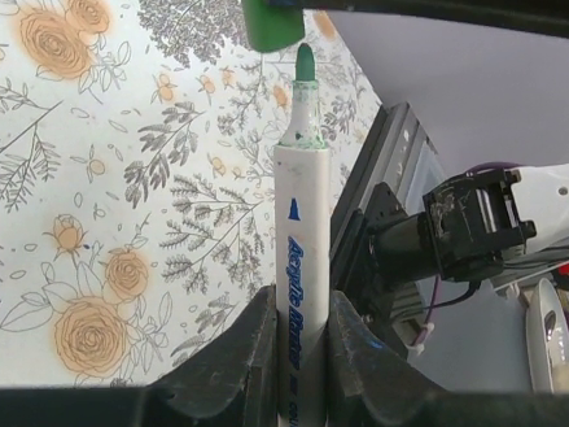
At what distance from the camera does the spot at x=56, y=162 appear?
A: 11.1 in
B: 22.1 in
A
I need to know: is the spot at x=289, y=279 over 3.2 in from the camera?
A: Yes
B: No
A
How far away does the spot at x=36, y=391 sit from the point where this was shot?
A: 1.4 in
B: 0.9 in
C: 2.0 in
A
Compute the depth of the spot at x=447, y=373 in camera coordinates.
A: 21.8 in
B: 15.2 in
A
